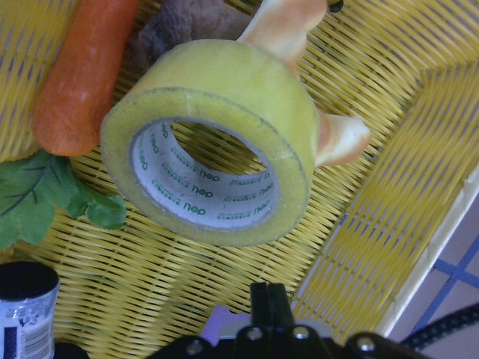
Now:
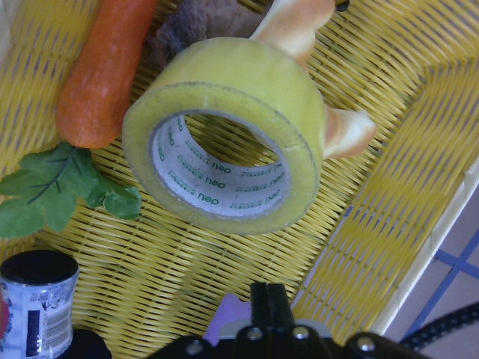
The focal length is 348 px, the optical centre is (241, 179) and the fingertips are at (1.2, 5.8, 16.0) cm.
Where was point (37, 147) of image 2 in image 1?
[13, 155]
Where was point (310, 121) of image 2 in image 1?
[299, 129]
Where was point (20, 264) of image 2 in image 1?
out of view
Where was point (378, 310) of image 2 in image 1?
[373, 324]
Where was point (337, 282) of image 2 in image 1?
[331, 293]
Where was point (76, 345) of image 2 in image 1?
out of view
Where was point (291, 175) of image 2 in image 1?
[280, 186]
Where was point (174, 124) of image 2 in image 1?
[157, 131]
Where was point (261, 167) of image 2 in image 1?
[251, 174]
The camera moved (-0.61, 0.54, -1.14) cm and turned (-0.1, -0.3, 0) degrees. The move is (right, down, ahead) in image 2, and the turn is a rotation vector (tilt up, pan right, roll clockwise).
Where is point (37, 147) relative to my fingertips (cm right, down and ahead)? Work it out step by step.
Match in image 1: (13, 155)
Lens distortion: small
With the camera's turn undone = (13, 155) rotated by (0.1, 0.3, 0) degrees = (16, 154)
Parallax in x = 16 − 37 = -21 px
Pixels from centre = 16 − 241 = -225 px
Depth = (focal length × move right − pixels from centre × move ahead) / parallax = (348 × (-0.61) − (-225) × (-1.14)) / (-21) = (-212.28 − 256.5) / (-21) = -468.78 / (-21) = 22.3 cm
Right of the camera = (x − centre x) × depth / focal length = (37 − 241) × 22.3 / 348 = -13.1 cm
Down from the camera = (y − centre y) × depth / focal length = (147 − 179) × 22.3 / 348 = -2.1 cm
From the fingertips = (right, down, depth) − fingertips = (-13.1, -2.1, 22.3) − (1.2, 5.8, 16.0) = (-14.3, -7.9, 6.3) cm
Between the fingers? no
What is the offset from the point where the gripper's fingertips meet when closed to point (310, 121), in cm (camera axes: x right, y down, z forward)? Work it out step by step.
Match in image 1: (299, 129)
Lens distortion: small
With the camera's turn undone = (299, 129) rotated by (0.1, 0.3, 0) degrees = (301, 128)
Parallax in x = 301 − 310 = -9 px, too small to triangulate
Estimated depth ≈ 17.2 cm
Right of the camera = (x − centre x) × depth / focal length = (310 − 241) × 17.2 / 348 = 3.4 cm
Down from the camera = (y − centre y) × depth / focal length = (121 − 179) × 17.2 / 348 = -2.9 cm
From the fingertips = (right, down, depth) − fingertips = (3.4, -2.9, 17.2) − (1.2, 5.8, 16.0) = (2.2, -8.7, 1.2) cm
Between the fingers? no
